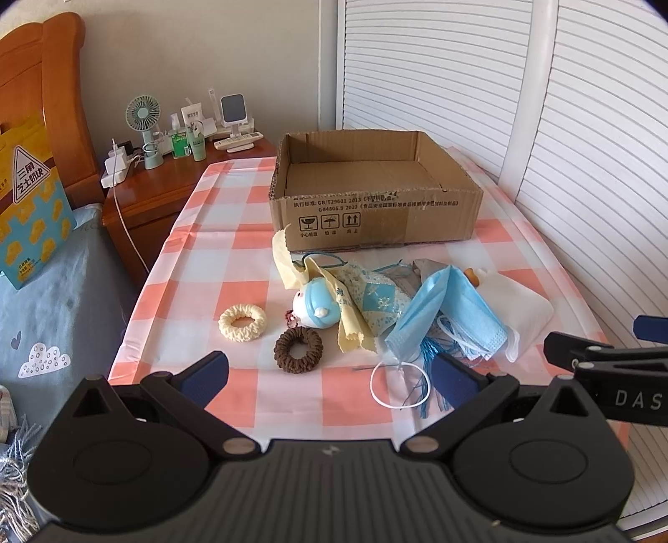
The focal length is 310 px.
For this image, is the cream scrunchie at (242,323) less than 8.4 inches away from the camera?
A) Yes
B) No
B)
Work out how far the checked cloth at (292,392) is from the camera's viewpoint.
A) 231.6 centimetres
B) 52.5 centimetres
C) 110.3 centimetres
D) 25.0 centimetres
D)
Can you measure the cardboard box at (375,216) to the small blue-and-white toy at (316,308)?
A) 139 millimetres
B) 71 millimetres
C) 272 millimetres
A)
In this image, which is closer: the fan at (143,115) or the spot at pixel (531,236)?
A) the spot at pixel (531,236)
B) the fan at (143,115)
A)
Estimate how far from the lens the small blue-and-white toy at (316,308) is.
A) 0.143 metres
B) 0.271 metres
B)
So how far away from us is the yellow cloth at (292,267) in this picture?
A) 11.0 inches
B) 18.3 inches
A)
